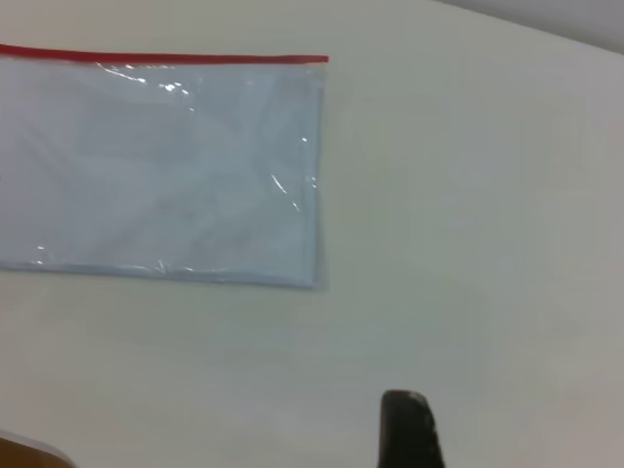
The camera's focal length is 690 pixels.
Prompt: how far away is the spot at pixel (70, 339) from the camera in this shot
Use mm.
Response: approx. 480 mm

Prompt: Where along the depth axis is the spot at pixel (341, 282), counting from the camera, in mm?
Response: approx. 538 mm

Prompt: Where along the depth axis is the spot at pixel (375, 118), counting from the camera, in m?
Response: approx. 0.637 m

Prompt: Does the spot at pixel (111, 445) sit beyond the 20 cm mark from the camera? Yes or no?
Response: yes

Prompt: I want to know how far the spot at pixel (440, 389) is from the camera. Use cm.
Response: approx. 50.0 cm

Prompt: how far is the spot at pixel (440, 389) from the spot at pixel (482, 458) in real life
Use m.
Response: approx. 0.054 m

